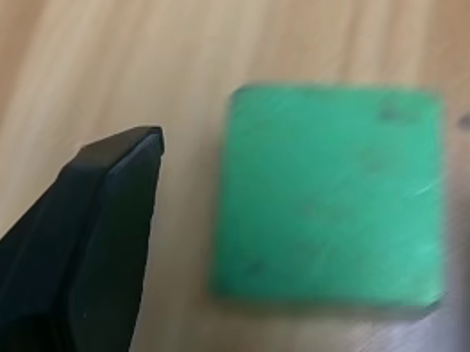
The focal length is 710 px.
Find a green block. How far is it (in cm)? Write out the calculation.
Position in the image: (331, 193)
Endpoints: (219, 190), (446, 205)
Apparent size = √((446 - 219)² + (205 - 190)²) = 227 px
True size ≈ 3.9 cm
Depth = focal length × true size / apparent size = 710 × 3.9 / 227 = 12.2 cm
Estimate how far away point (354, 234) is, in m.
0.12
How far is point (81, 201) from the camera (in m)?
0.09
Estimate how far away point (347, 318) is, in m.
0.15
